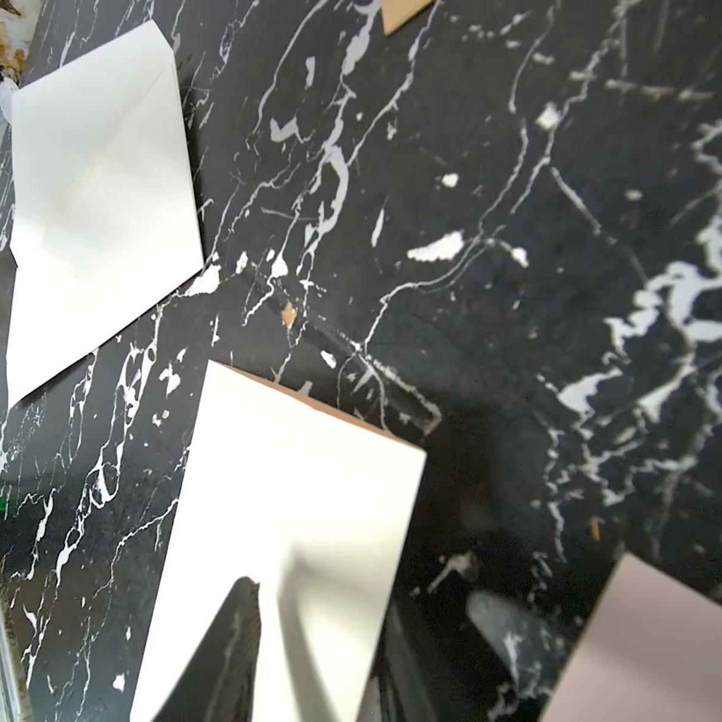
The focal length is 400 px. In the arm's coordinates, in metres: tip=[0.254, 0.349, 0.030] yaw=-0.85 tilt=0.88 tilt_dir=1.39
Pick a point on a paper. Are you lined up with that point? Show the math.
Paper: at (300, 485)
Where the gripper would land if lowered straight down: (319, 596)
Gap right in the picture ≈ -0.005 m
Gap up in the picture ≈ 0.023 m
Picture right, in the arm's axes = (cos(yaw), sin(yaw)) = (cos(-0.85), sin(-0.85)) = (0.660, -0.751)
Picture up, in the arm's axes = (-sin(yaw), cos(yaw)) = (0.751, 0.660)
Move = gap right · picture right + gap up · picture up = -0.005 · (0.660, -0.751) + 0.023 · (0.751, 0.660) = (0.014, 0.019) m
Target = tip + move = (0.254, 0.349) + (0.014, 0.019) = (0.268, 0.368) m
Distance to move = √(0.014² + 0.019²) = 0.024 m
Lined up (within 0.02 m)? 0.024 ≥ 0.02, so no
